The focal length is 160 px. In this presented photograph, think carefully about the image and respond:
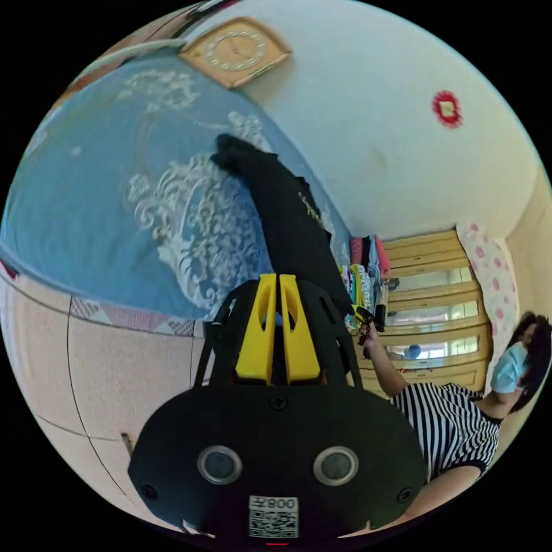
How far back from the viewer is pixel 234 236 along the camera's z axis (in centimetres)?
39.0

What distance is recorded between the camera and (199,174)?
0.311 metres

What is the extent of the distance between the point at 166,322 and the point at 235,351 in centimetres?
83.9

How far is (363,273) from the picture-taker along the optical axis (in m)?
0.977

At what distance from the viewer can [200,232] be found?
306mm

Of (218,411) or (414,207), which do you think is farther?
(414,207)

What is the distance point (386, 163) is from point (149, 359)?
6.160 ft

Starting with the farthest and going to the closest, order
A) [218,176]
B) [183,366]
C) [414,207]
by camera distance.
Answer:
[414,207] > [183,366] > [218,176]

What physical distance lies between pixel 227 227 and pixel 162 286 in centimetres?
21.2

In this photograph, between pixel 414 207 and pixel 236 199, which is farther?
pixel 414 207

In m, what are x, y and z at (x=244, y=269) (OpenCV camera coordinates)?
(-0.088, -0.027, 0.402)

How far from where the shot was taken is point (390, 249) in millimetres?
1676

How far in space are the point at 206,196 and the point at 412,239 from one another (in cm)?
216.9

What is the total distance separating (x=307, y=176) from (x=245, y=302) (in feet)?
3.510

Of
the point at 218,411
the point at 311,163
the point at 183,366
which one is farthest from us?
the point at 311,163

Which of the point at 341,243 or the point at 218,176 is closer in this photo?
the point at 218,176

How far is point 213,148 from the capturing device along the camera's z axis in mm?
344

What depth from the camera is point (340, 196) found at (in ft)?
4.056

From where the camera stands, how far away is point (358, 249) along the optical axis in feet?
4.882

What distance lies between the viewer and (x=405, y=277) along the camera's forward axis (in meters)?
1.523

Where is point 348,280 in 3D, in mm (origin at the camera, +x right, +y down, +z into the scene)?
(464, -3, 1016)

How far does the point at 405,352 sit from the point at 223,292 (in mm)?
1969

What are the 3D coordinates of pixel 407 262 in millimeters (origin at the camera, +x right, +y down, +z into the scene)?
(1490, -209, 1489)
